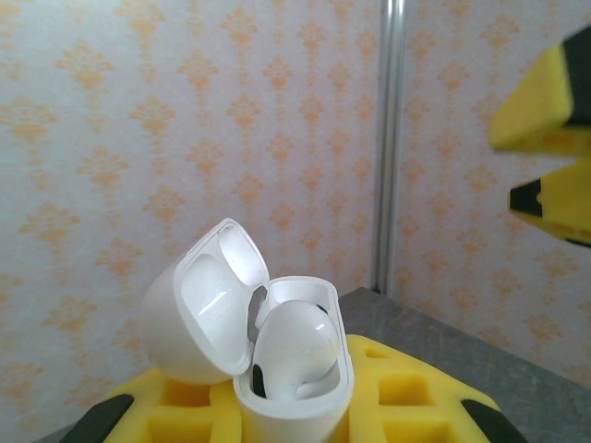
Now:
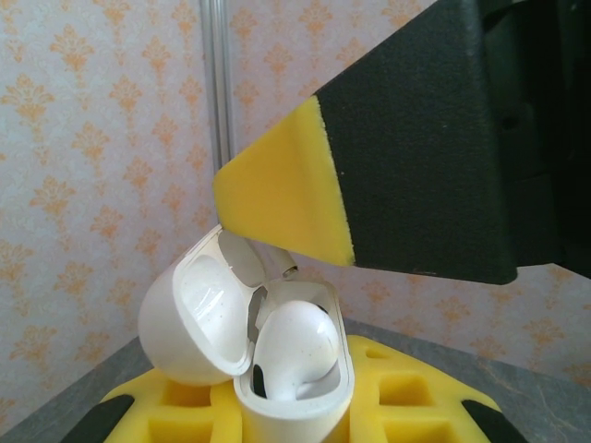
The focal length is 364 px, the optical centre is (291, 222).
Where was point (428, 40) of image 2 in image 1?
out of view
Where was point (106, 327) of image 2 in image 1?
hidden
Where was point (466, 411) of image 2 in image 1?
on the gripper
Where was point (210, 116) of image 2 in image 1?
[378, 131]
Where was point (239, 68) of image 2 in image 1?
[412, 87]
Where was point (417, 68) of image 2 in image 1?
out of view
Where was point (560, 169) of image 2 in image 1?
out of view
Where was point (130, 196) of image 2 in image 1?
[303, 196]
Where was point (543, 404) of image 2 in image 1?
out of view
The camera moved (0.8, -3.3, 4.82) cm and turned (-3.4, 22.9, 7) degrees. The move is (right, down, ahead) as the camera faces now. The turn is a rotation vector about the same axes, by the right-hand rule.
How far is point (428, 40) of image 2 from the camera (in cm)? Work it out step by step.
Same point in image 1: out of view, so can't triangulate
Depth by eye ≈ 6.4 cm
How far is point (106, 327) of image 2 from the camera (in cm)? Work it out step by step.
Same point in image 1: hidden, so can't triangulate
Depth by eye ≈ 59.0 cm
